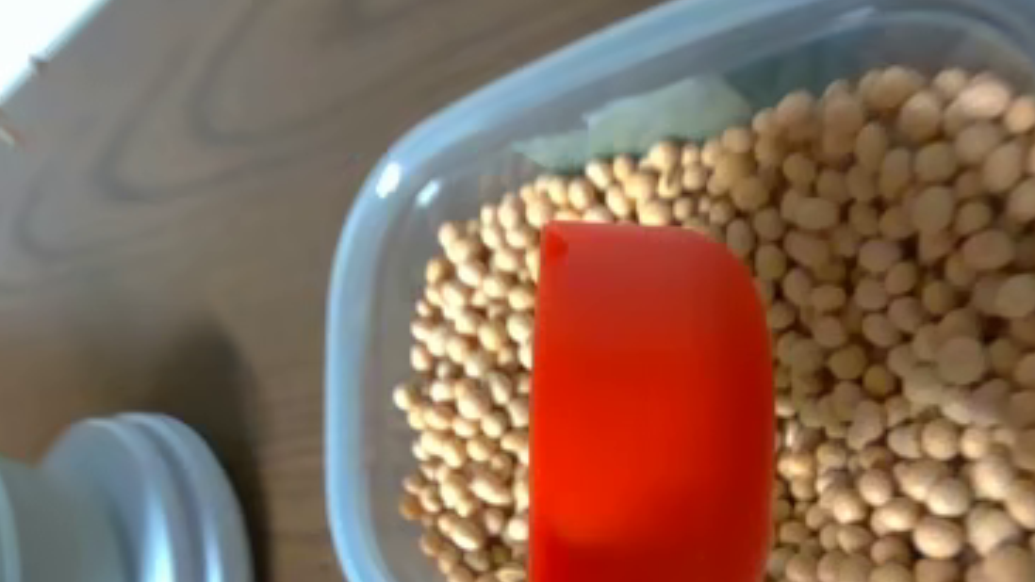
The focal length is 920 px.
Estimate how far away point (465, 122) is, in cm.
18.9
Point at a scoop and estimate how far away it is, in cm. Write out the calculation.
Position in the image: (651, 382)
Edges: (532, 481), (766, 488)
Apparent size = √((766 - 532)² + (488 - 481)²) = 234 px
True size ≈ 2.8 cm
Depth = focal length · true size / apparent size = 920 · 2.8 / 234 = 11.0 cm
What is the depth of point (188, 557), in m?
0.332
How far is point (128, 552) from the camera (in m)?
0.340
